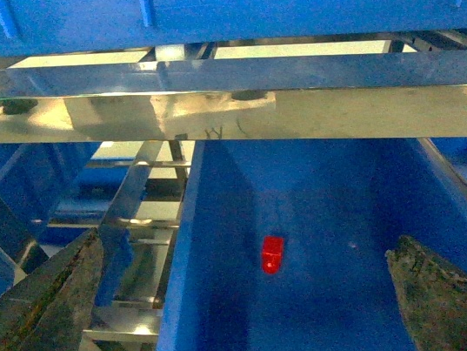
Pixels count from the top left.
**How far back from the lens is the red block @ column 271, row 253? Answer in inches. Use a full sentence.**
Measured from the camera, the red block @ column 271, row 253 is 22.2 in away.

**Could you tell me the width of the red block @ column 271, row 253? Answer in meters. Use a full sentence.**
The red block @ column 271, row 253 measures 0.036 m across.

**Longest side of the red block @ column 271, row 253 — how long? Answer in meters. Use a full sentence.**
From one end to the other, the red block @ column 271, row 253 is roughly 0.062 m.

